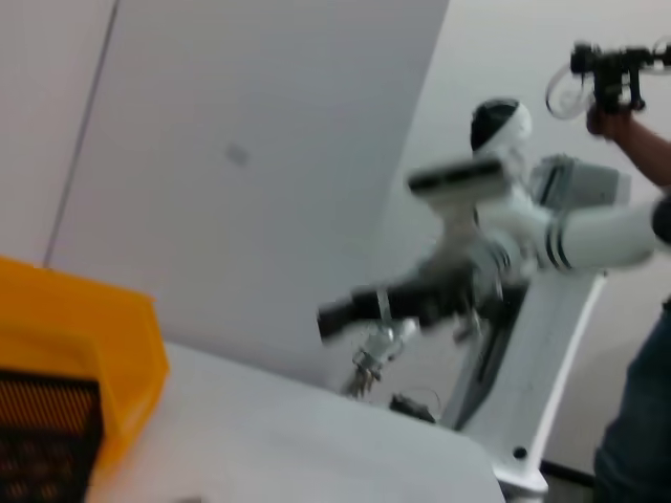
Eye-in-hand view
Depth comparison of pixel column 81, row 160 and pixel column 663, row 87: the farther is pixel column 663, row 87.
In camera coordinates, pixel column 79, row 190 has a depth of 80.7 centimetres.
Pixel column 373, row 170 is at a depth of 81.2 centimetres.
The Euclidean distance from pixel column 502, row 309 to pixel column 79, row 190 measures 146.1 centimetres.
A straight line from pixel column 81, row 160 to pixel column 333, row 267 would be 34.3 centimetres long.
